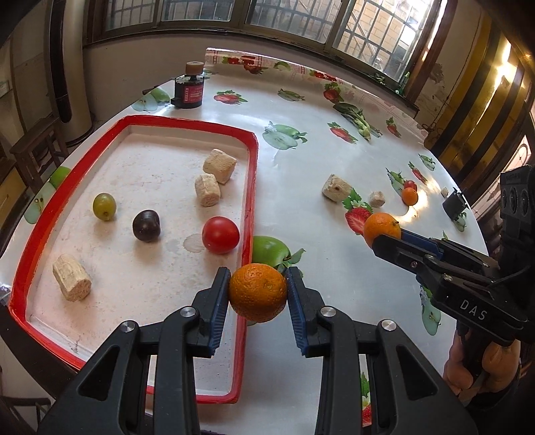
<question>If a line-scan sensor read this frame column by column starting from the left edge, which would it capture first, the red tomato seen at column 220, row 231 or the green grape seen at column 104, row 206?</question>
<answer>the green grape</answer>
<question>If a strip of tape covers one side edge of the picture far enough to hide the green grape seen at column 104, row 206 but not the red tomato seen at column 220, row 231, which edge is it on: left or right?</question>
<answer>left</answer>
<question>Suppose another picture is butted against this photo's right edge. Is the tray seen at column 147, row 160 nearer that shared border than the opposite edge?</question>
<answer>no</answer>
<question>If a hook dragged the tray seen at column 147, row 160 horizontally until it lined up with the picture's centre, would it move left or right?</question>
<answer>right</answer>
